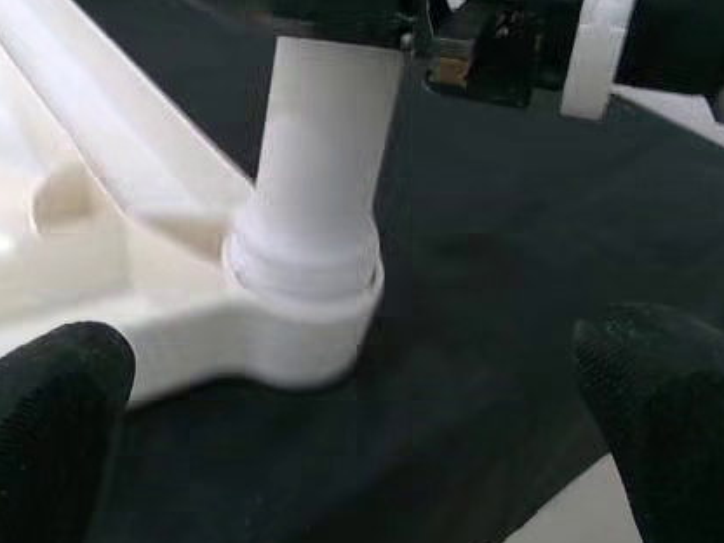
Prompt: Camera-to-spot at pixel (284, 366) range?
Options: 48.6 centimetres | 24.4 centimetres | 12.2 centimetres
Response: 24.4 centimetres

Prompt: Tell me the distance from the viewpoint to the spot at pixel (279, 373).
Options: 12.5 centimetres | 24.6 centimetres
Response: 24.6 centimetres

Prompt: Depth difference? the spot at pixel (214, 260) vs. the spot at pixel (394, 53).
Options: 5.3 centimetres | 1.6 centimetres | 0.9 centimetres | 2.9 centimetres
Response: 5.3 centimetres

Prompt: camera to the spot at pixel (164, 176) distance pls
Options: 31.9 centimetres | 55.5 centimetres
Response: 31.9 centimetres

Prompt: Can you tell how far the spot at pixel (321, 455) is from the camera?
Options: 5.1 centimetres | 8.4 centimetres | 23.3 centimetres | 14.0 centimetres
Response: 23.3 centimetres

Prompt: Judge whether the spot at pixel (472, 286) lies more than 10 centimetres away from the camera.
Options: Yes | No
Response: Yes

